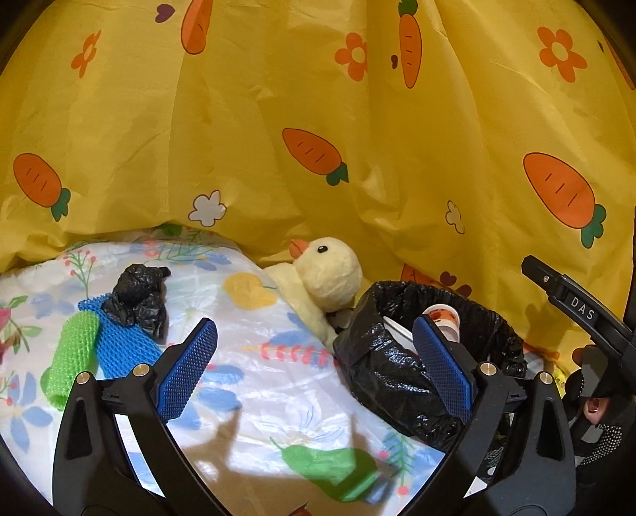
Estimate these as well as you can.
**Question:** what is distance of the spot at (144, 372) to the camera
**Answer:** 6.1 cm

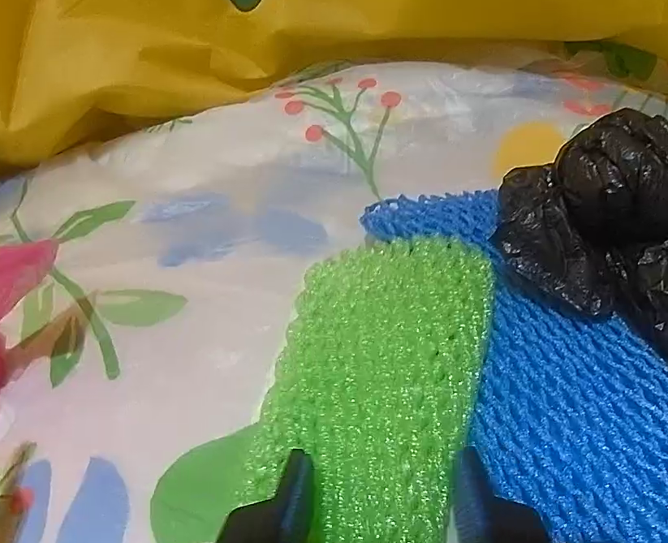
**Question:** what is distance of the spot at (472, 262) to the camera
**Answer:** 16.0 cm

